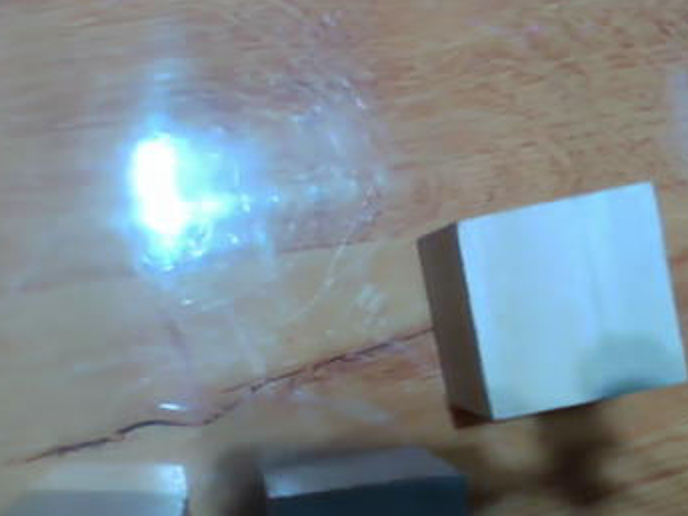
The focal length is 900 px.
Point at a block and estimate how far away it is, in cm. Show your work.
Pixel: (547, 275)
Endpoints: (434, 329), (669, 282)
Size in the image = √((669 − 434)² + (329 − 282)²) = 240 px
True size ≈ 7.5 cm
Depth = focal length × true size / size in the image = 900 × 7.5 / 240 = 28.1 cm
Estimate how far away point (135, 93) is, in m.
0.32
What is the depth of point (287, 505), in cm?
26.3
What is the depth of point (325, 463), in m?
0.31
